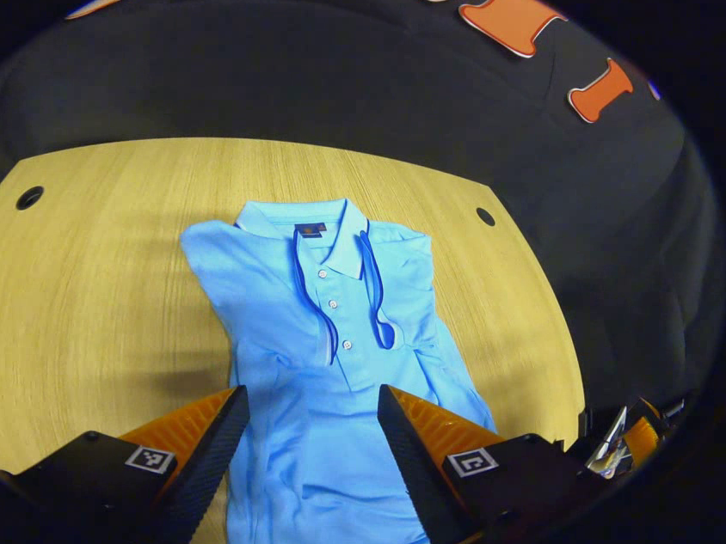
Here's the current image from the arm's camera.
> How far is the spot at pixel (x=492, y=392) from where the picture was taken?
That's 12.2 in.
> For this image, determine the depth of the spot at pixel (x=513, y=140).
It's about 18.6 in away.
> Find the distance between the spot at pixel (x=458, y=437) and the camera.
3.5 in from the camera.
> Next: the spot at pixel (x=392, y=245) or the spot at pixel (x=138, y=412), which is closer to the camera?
The spot at pixel (x=138, y=412) is closest.
